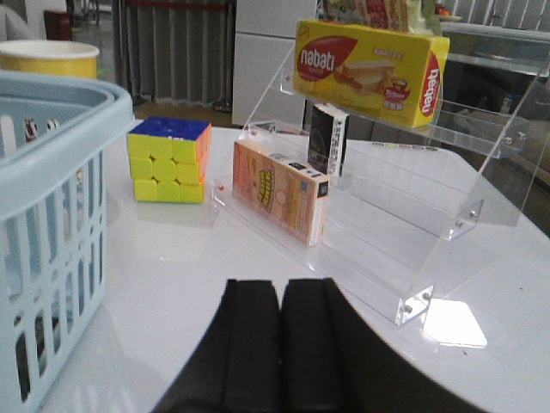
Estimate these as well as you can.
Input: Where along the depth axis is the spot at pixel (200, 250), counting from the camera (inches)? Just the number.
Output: 18.5
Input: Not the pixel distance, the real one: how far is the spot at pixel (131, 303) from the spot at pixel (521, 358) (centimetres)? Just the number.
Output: 34.4
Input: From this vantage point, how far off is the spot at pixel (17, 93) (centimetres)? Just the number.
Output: 34.1
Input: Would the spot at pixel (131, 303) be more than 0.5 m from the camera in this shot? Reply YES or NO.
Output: NO.
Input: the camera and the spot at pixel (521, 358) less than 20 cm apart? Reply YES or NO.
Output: NO.
